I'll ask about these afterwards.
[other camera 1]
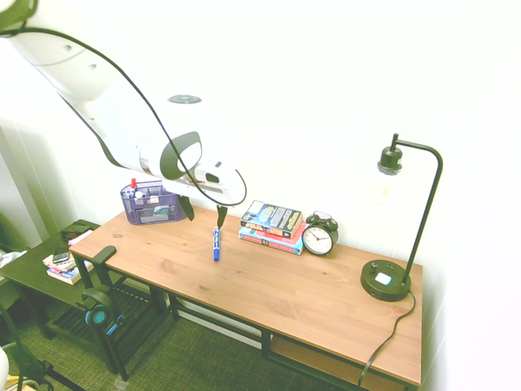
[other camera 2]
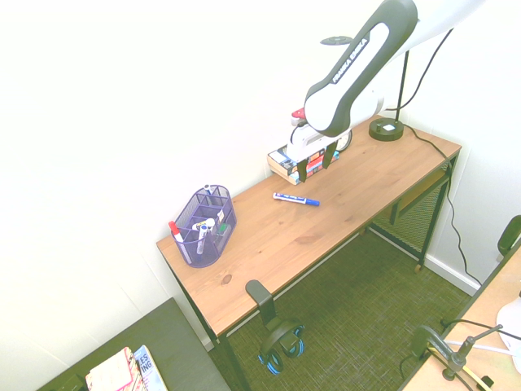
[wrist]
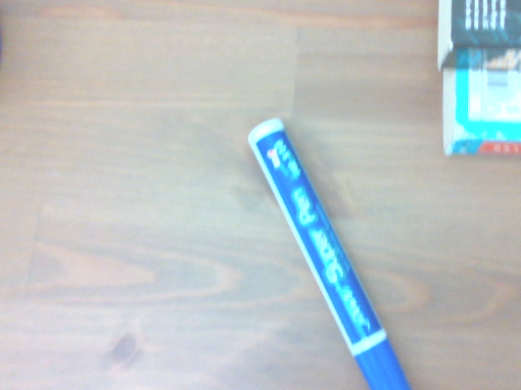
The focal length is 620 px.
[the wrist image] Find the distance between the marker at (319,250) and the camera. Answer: roughly 26.6 centimeters
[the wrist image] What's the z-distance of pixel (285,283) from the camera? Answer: roughly 28.0 centimeters
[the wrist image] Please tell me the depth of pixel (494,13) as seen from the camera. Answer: roughly 25.6 centimeters
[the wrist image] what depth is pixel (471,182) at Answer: roughly 28.3 centimeters
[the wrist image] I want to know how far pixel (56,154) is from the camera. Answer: roughly 30.2 centimeters
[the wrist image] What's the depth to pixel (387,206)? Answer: roughly 28.4 centimeters
